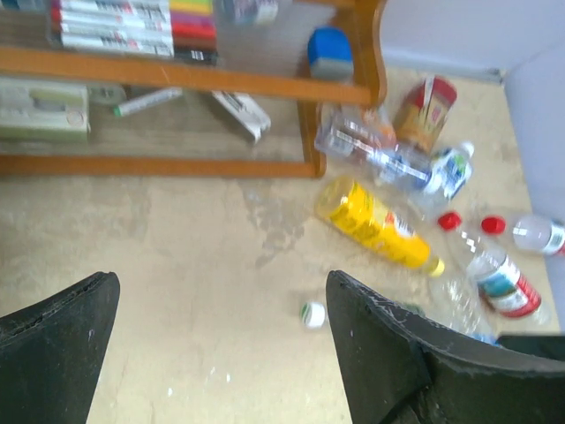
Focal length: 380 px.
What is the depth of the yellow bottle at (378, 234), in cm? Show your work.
True size ≈ 5.6 cm
Edges: (369, 247), (395, 215)
Size in the image = √((395 - 369)² + (247 - 215)²) = 41 px
Distance = focal length × true size / size in the image = 380 × 5.6 / 41 = 51.9 cm
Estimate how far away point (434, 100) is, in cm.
59.0
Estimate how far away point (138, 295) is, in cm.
44.9
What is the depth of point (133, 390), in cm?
42.6
